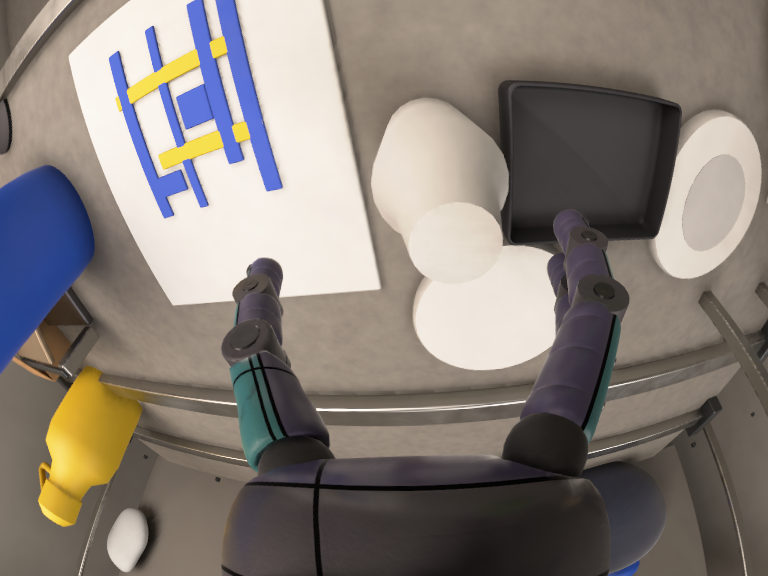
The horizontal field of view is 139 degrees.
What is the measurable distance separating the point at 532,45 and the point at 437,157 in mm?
155

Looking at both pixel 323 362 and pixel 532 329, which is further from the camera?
pixel 323 362

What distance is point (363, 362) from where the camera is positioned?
36.8cm

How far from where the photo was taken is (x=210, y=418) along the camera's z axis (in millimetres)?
538

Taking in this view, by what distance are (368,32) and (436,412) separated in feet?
1.320

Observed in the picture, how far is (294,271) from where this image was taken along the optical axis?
0.925ft

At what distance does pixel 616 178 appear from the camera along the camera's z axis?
0.201m

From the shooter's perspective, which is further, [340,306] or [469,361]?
[469,361]

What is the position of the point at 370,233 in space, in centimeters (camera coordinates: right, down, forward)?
(-1.1, -4.4, 25.5)

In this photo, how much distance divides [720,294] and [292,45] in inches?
22.25

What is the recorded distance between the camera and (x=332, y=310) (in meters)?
0.317

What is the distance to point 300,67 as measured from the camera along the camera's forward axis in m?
0.172

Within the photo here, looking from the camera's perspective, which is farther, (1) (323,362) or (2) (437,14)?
(1) (323,362)

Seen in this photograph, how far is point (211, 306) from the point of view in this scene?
0.329 m

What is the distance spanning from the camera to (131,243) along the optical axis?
0.278 meters

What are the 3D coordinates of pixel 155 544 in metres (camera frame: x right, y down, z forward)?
(-0.904, 1.015, 0.721)

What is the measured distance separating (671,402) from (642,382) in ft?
0.877

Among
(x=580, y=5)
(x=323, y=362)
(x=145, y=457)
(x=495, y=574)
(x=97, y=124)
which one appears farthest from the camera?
(x=145, y=457)

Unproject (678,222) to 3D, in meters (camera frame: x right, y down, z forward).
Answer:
(0.278, -0.062, 0.203)

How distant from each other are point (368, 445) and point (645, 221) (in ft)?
1.768

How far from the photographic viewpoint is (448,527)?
0.080ft

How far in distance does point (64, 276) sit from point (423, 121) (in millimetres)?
403

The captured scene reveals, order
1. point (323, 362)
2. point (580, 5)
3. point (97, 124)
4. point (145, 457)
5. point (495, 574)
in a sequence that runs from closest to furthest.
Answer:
point (495, 574) < point (580, 5) < point (97, 124) < point (323, 362) < point (145, 457)
